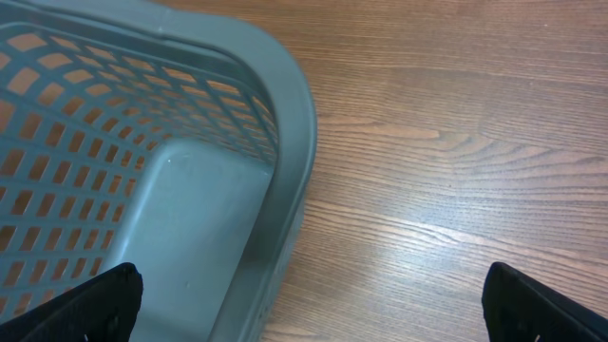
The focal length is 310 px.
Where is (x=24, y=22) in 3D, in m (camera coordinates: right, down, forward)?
(-0.205, -0.109, 0.224)

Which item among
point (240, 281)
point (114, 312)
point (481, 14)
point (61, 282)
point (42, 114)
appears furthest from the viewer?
point (481, 14)

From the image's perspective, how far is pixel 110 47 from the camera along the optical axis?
21.7cm

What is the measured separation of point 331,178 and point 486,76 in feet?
0.812

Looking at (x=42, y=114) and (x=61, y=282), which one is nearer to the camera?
(x=42, y=114)

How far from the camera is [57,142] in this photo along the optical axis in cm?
31.4

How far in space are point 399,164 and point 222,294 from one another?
0.940 feet

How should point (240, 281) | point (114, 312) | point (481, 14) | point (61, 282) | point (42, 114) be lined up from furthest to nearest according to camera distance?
point (481, 14)
point (61, 282)
point (42, 114)
point (240, 281)
point (114, 312)

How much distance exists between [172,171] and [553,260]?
499 millimetres

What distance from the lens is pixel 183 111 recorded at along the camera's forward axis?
1.025 ft

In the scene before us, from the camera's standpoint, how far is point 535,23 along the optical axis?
41.0 centimetres

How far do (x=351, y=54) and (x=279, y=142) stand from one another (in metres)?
0.352

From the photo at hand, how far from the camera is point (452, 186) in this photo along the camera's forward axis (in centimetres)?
38.8

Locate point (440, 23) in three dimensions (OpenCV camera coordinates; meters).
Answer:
(0.192, -0.211, 0.433)

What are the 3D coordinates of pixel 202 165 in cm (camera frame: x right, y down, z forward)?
(-14.5, -0.9, 44.0)

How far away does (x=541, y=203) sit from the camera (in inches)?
14.45

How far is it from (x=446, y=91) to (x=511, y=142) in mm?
103

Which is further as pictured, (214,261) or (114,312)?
(214,261)

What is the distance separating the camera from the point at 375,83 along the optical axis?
0.433 meters

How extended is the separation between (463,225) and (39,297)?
1.606ft

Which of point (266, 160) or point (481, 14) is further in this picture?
point (481, 14)

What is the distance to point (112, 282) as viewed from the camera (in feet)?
0.273

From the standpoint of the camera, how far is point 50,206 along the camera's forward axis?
32.5 centimetres
